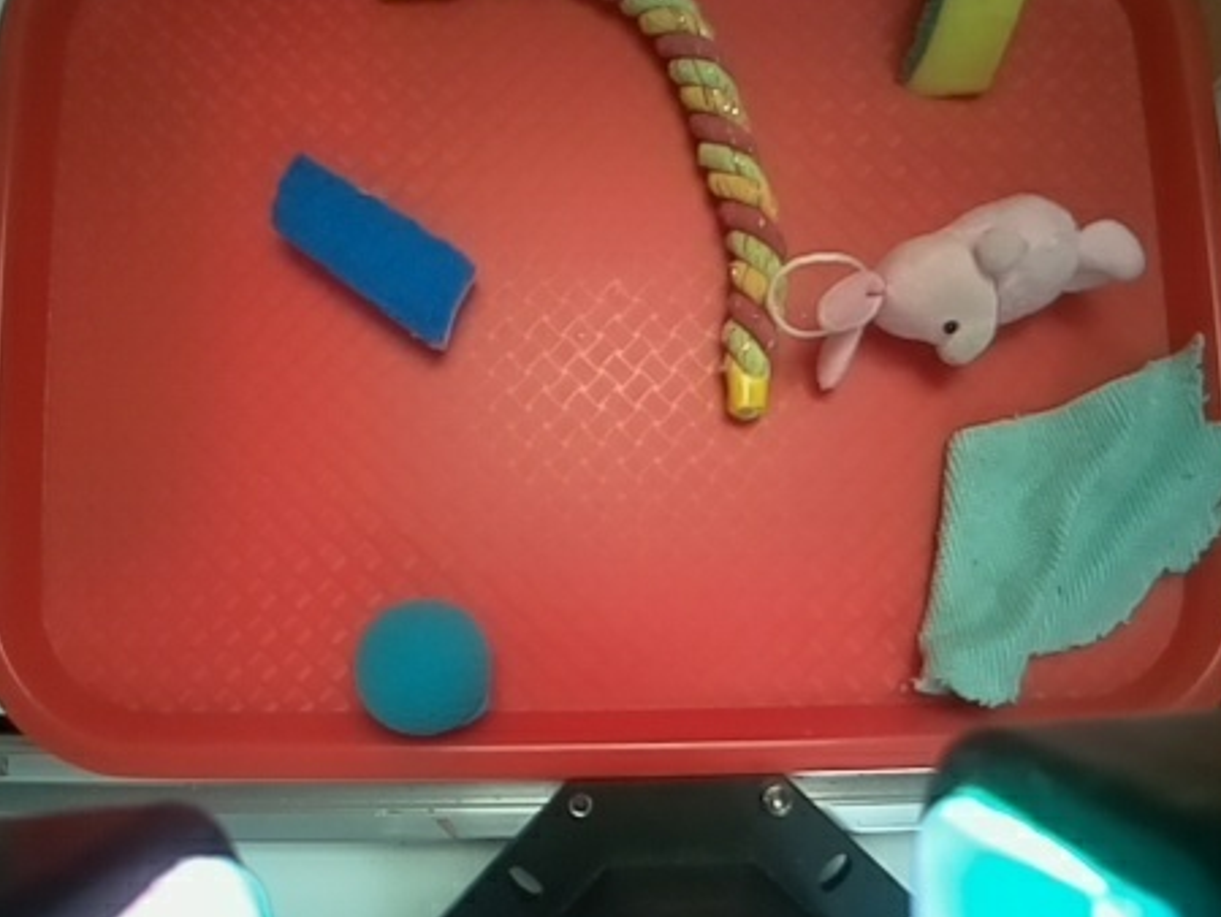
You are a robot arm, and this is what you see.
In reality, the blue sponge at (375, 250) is 3 centimetres wide.
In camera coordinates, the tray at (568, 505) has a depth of 28 centimetres.
